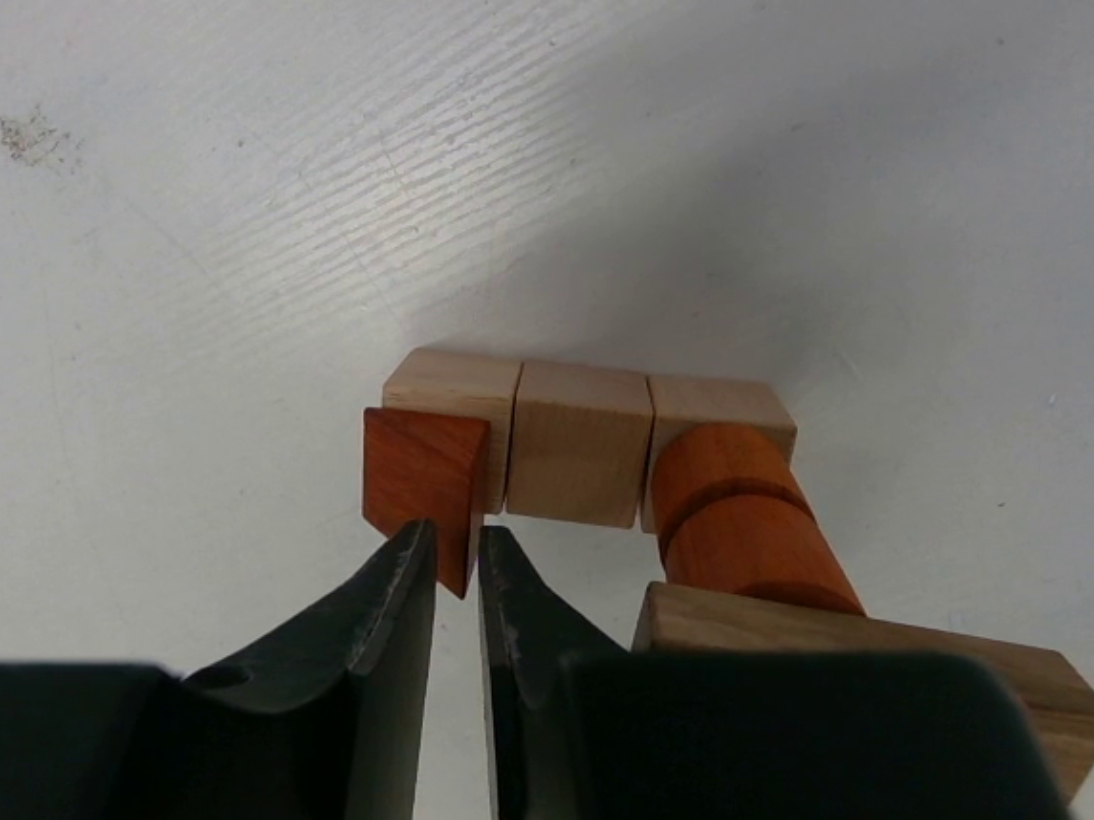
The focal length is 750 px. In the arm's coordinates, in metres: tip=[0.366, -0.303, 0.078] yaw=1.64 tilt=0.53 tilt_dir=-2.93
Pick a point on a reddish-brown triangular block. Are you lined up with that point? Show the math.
Reddish-brown triangular block: pixel (425, 459)
Spot straight below the gripper: (457, 532)
Gap right in the picture ≈ -0.007 m
Gap up in the picture ≈ 0.014 m
Picture right, in the arm's axes = (cos(yaw), sin(yaw)) = (cos(1.64), sin(1.64)) = (-0.069, 0.998)
Picture up, in the arm's axes = (-sin(yaw), cos(yaw)) = (-0.998, -0.069)
Move = gap right * picture right + gap up * picture up = -0.007 * (-0.069, 0.998) + 0.014 * (-0.998, -0.069) = (-0.013, -0.008) m
New position = tip + move = (0.366, -0.303) + (-0.013, -0.008) = (0.353, -0.311) m
Distance to move = sqrt((-0.013)^2 + (-0.008)^2) = 0.015 m
Lined up (within 0.02 m)? 0.015 < 0.02, so yes
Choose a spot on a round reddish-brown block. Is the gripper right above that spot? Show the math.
Round reddish-brown block: pixel (748, 545)
Spot straight below the gripper: (457, 532)
Gap right in the picture ≈ 0.050 m
Gap up in the picture ≈ 0.015 m
Picture right, in the arm's axes = (cos(yaw), sin(yaw)) = (cos(1.64), sin(1.64)) = (-0.069, 0.998)
Picture up, in the arm's axes = (-sin(yaw), cos(yaw)) = (-0.998, -0.069)
Move = gap right * picture right + gap up * picture up = 0.050 * (-0.069, 0.998) + 0.015 * (-0.998, -0.069) = (-0.018, 0.049) m
New position = tip + move = (0.366, -0.303) + (-0.018, 0.049) = (0.348, -0.254) m
Distance to move = sqrt((-0.018)^2 + 0.049^2) = 0.052 m
Lined up (within 0.02 m)? 0.052 >= 0.02, so no
